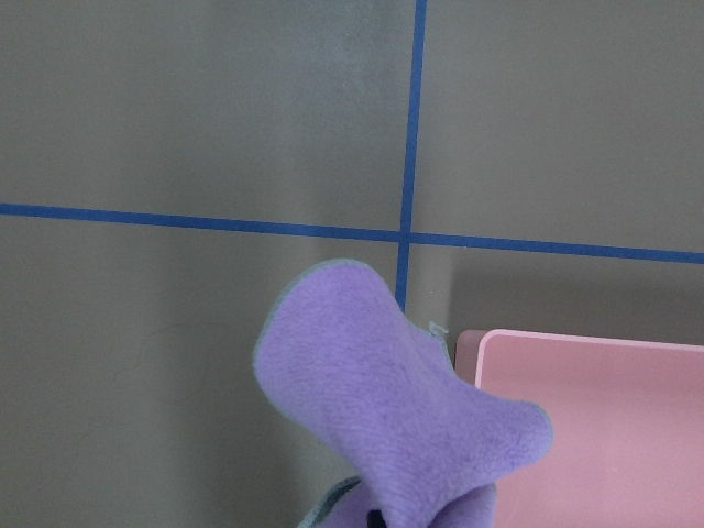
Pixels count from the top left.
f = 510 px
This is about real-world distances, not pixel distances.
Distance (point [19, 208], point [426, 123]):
377 mm
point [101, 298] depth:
454 mm
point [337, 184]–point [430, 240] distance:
101 mm
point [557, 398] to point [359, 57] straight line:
364 mm
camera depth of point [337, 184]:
469 mm
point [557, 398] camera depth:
466 mm
